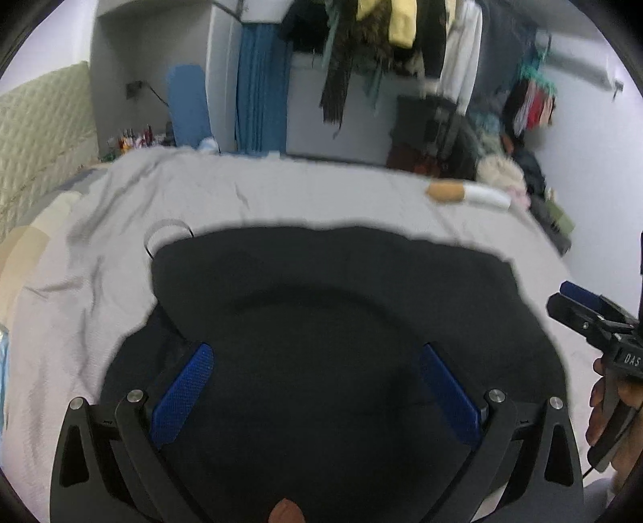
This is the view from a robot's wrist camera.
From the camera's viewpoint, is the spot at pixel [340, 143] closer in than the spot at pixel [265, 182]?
No
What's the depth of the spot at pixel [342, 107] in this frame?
113.3 cm
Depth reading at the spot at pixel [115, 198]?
43.8 cm
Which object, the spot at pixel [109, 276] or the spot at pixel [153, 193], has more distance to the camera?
The spot at pixel [153, 193]
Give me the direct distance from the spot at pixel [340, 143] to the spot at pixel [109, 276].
221.2 cm
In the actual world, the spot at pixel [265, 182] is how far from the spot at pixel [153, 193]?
31.5 cm
